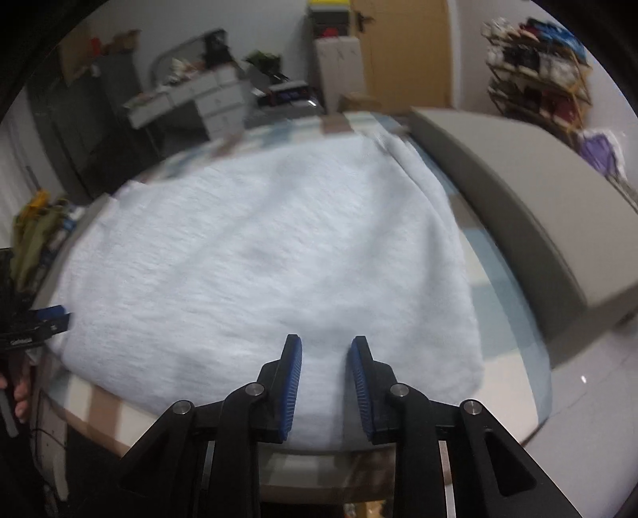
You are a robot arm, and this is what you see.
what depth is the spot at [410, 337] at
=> 4.8 in.
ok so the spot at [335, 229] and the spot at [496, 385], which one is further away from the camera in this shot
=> It would be the spot at [335, 229].
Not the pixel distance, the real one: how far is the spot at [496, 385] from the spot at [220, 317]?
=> Close to 6.9 in.
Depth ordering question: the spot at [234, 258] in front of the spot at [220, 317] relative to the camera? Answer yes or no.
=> no
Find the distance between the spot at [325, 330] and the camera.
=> Its depth is about 5.1 in.
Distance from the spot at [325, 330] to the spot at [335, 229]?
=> roughly 3.1 in
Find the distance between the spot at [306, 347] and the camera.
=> Approximately 5.0 in.
